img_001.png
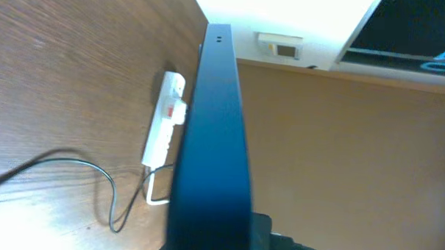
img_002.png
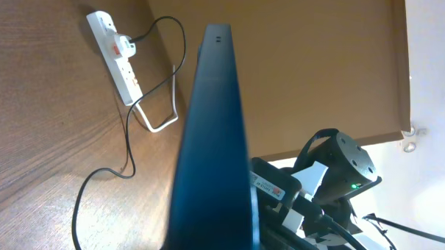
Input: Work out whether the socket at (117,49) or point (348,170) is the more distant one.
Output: The socket at (117,49)
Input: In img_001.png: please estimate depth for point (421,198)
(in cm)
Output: Around 68.1cm
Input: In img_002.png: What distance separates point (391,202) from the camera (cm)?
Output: Around 255.2cm
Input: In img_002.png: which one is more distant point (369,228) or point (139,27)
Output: Point (139,27)
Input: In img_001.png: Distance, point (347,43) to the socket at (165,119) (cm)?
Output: Around 51.9cm
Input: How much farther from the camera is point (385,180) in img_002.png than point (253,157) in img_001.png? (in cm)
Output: 165.9cm
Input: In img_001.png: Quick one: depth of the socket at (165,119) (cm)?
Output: Around 50.3cm
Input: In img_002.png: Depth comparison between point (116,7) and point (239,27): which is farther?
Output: Point (239,27)
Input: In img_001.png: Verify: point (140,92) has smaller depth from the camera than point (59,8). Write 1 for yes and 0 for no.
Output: 0
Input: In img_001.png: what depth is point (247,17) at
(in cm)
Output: Around 60.5cm
